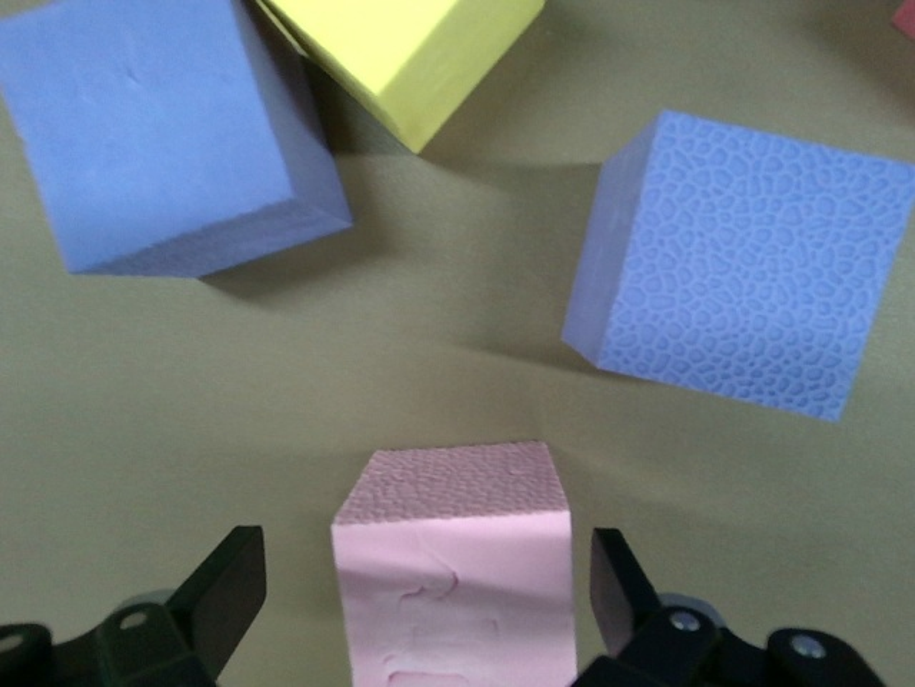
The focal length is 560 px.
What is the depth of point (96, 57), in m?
0.128
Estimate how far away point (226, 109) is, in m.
0.128
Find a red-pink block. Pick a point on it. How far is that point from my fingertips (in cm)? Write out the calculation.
Where the fingertips would meet: pixel (427, 559), depth ≈ 16.4 cm
Red-pink block: pixel (452, 537), depth ≈ 13.7 cm
Forward = object depth − fingertip depth = 13.7 − 16.4 = -2.7 cm
Right of the fingertips ≈ 0.8 cm
Down from the fingertips ≈ -1.6 cm
Distance = √(forward² + right² + down²) = √((-2.7)² + 0.8² + (-1.6)²) = 3.2 cm
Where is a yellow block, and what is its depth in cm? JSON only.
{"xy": [408, 57], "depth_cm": 12.4}
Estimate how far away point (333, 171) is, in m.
0.181
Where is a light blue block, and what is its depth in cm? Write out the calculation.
Location: (741, 244)
Opposite edges: (710, 392), (768, 133)
Apparent size = √((768 − 710)² + (392 − 133)²) = 265 px
Real size ≈ 6.0 cm
Depth = focal length × real size / apparent size = 560 × 6.0 / 265 = 12.7 cm
